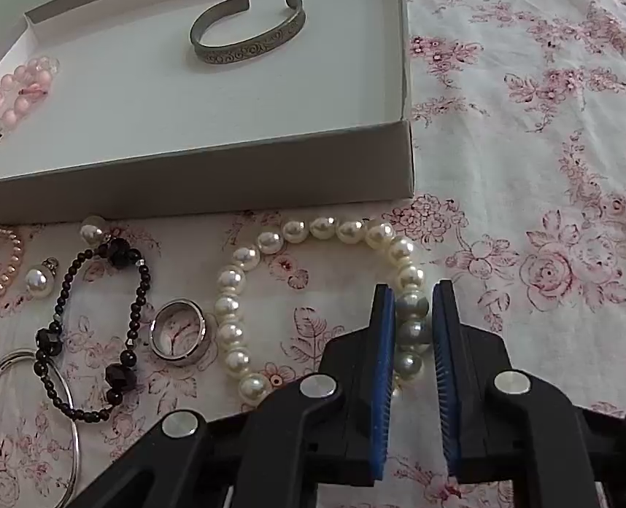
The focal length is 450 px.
camera to the tray at <182, 180> distance pls
In m, please. Just the number.
0.146

which of the spot at pixel <61, 388> and the spot at pixel <279, 31> does the camera see from farther away
spot at pixel <279, 31>

Looking at this photo, what's the depth of the spot at pixel <475, 443>? In m, please. Just the number.
0.065

Pick the farther one: the spot at pixel <403, 159> or the spot at pixel <507, 96>.
spot at pixel <507, 96>

How far is the spot at pixel <277, 276> to the tray at <182, 180>? In m, please. Just the number.
0.045

Looking at this photo, what's the depth of the spot at pixel <277, 276>? In m, please. Just the number.
0.147

What distance is the spot at pixel <615, 183> from the camera at? In m, please. Just the number.
0.132

